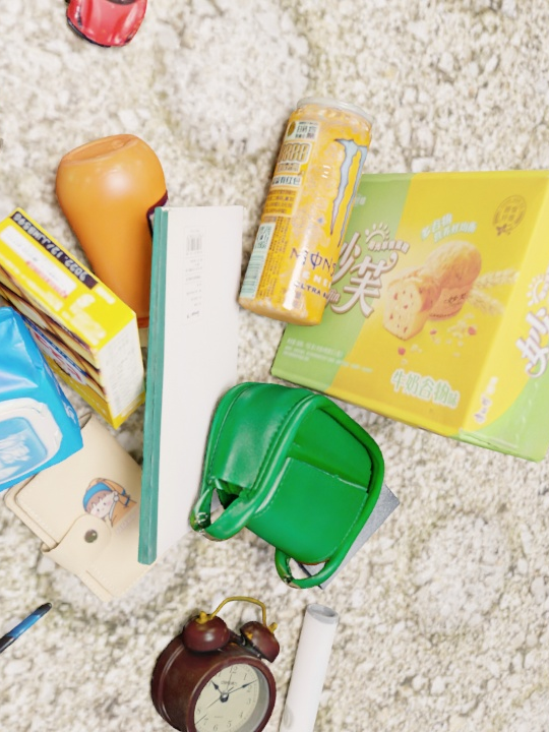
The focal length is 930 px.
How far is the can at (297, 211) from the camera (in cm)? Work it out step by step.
Opposite edges: (336, 101), (277, 320)
Real size ≈ 15.4 cm
Apparent size = √((336 − 277)² + (320 − 101)²) = 227 px
Depth = focal length × real size ÷ apparent size = 930 × 15.4 ÷ 227 = 63.1 cm
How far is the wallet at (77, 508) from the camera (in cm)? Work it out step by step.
Opposite edges: (26, 478), (131, 588)
Real size ≈ 10.2 cm
Apparent size = √((131 − 26)² + (588 − 478)²) = 152 px
Depth = focal length × real size ÷ apparent size = 930 × 10.2 ÷ 152 = 62.4 cm
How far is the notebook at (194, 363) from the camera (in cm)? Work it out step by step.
Opposite edges: (198, 207), (180, 540)
Real size ≈ 21.2 cm
Apparent size = √((198 − 180)² + (540 − 207)²) = 333 px
Depth = focal length × real size ÷ apparent size = 930 × 21.2 ÷ 333 = 59.2 cm
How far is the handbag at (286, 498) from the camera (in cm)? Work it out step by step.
Opposite edges: (334, 403), (281, 579)
Real size ≈ 12.4 cm
Apparent size = √((334 − 281)² + (579 − 403)²) = 184 px
Depth = focal length × real size ÷ apparent size = 930 × 12.4 ÷ 184 = 62.7 cm
